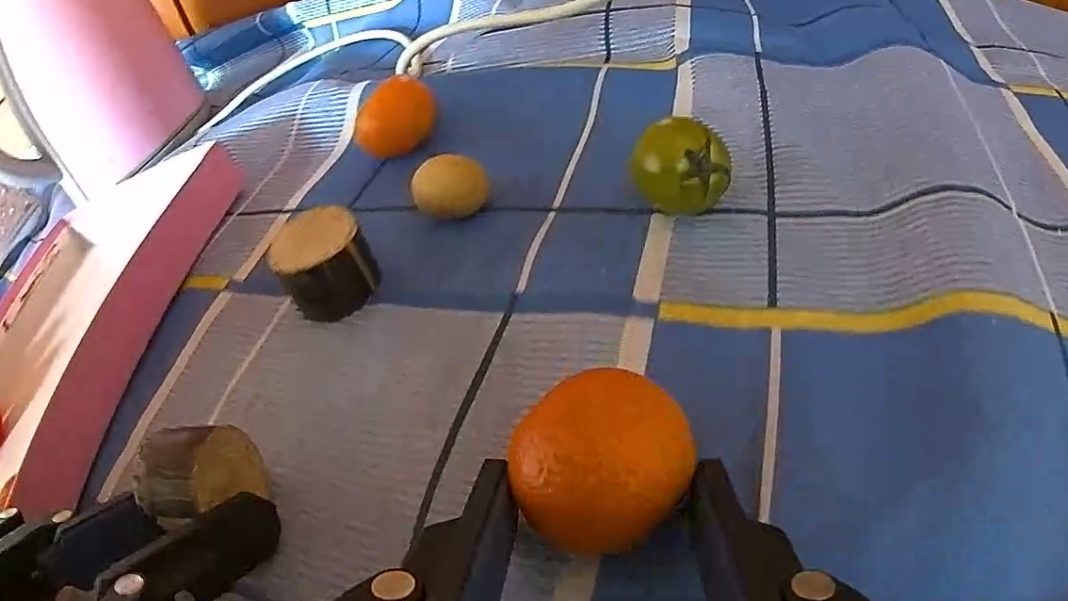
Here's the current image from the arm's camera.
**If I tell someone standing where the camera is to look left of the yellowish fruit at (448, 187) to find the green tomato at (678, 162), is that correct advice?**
no

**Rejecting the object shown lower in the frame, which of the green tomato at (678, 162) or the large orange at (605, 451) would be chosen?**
the green tomato

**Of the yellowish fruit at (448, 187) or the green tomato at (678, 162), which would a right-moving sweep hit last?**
the green tomato

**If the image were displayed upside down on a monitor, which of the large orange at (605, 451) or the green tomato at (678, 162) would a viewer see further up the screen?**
the large orange

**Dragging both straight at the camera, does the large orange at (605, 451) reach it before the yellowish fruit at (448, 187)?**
yes

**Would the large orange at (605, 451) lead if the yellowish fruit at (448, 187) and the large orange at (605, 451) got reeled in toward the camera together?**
yes

